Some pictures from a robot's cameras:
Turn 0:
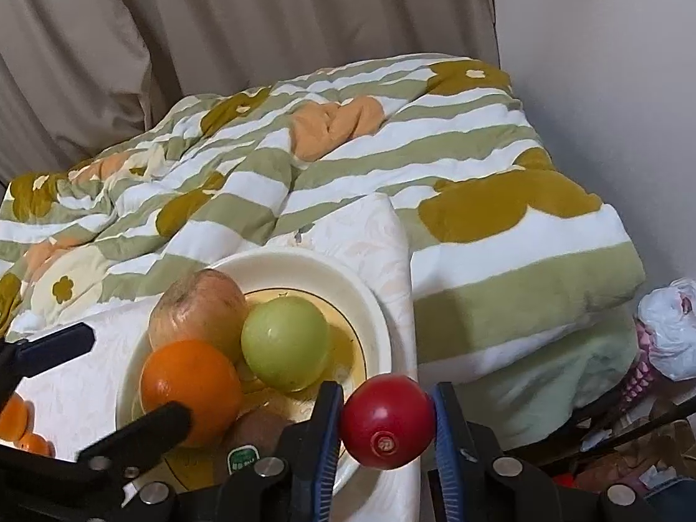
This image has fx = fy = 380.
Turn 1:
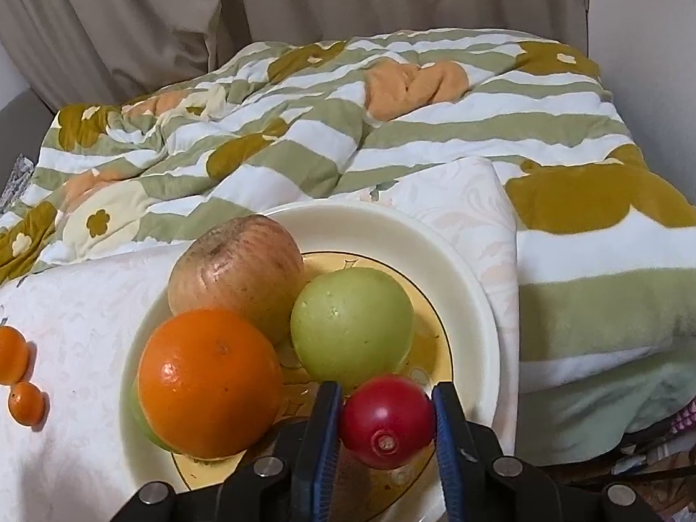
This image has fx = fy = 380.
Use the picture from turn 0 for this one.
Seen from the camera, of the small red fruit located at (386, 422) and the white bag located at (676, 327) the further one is the white bag.
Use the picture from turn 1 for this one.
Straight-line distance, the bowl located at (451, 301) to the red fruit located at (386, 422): 87 mm.
